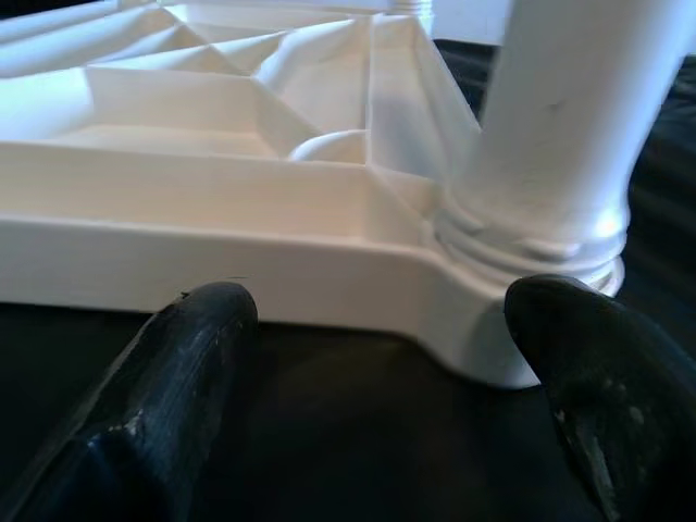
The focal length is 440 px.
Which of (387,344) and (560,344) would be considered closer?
(560,344)

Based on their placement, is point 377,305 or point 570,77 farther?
point 377,305

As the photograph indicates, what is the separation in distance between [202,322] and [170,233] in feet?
0.155

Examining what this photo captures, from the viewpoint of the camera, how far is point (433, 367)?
0.419 feet

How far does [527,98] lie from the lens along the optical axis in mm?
90

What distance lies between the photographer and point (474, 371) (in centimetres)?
11.8

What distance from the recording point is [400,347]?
132 millimetres

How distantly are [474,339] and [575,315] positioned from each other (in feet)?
0.128

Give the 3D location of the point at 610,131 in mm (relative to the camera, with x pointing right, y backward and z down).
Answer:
(53, -88, -25)

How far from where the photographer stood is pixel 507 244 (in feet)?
0.336

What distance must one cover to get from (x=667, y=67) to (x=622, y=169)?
21mm

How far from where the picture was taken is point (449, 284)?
11.3cm

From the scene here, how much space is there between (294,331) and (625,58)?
0.104 meters

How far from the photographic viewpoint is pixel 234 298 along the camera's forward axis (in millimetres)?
86

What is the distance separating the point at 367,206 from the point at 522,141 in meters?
0.049

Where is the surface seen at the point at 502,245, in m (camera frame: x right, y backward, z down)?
(0.037, -0.103, -0.003)

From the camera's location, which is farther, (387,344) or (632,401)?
(387,344)

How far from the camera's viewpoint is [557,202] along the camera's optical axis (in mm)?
98

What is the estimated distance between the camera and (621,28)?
0.077 meters

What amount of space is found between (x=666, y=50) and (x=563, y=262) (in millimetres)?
45

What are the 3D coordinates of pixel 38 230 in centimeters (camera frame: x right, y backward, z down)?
(-8.3, -11.6, -0.7)
